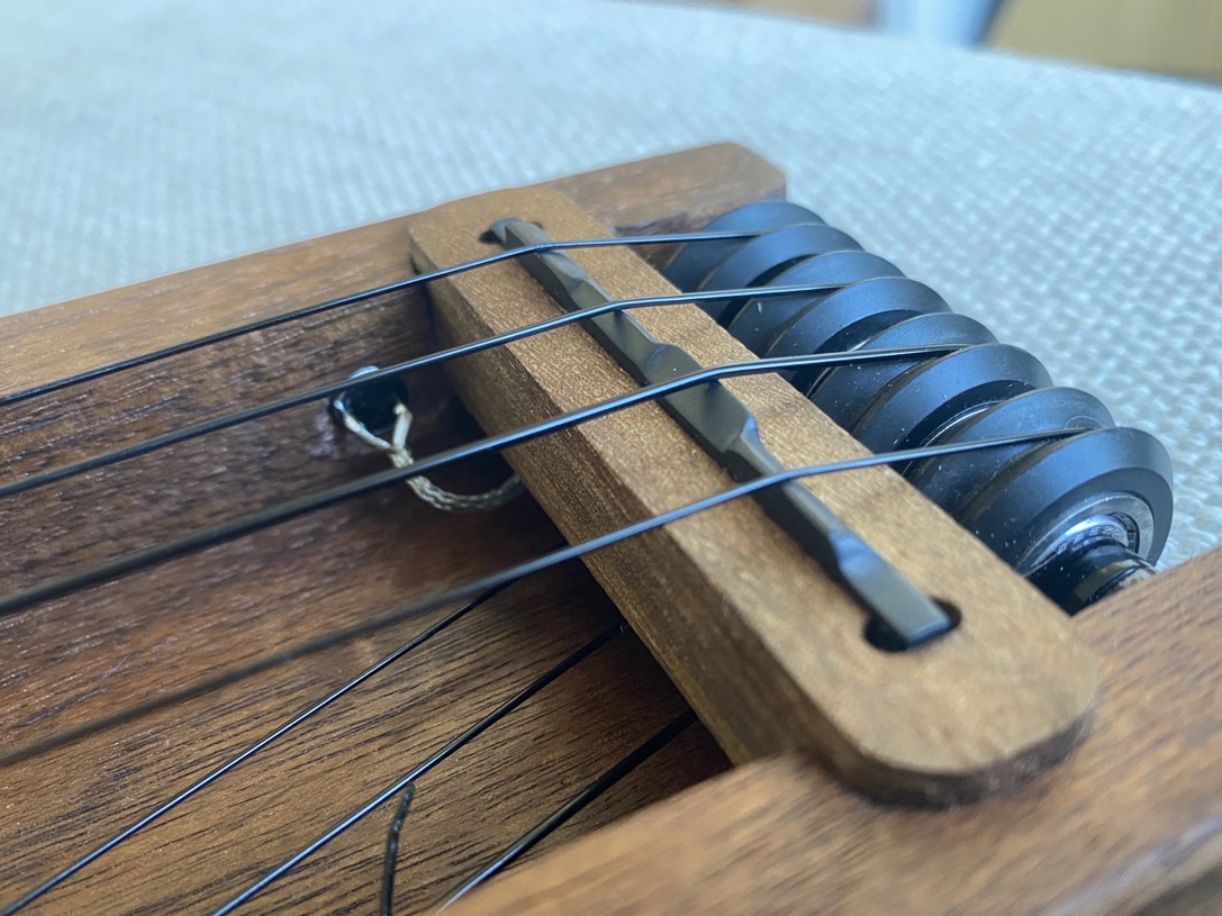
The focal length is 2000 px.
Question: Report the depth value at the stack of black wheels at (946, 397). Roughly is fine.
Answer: The depth is 5in.

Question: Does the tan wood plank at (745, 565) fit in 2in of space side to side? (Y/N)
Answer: Y

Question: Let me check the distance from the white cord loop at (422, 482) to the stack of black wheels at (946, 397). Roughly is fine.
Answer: Roughly 2in in a straight line.

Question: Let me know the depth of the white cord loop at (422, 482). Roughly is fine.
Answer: Depth: 7in.

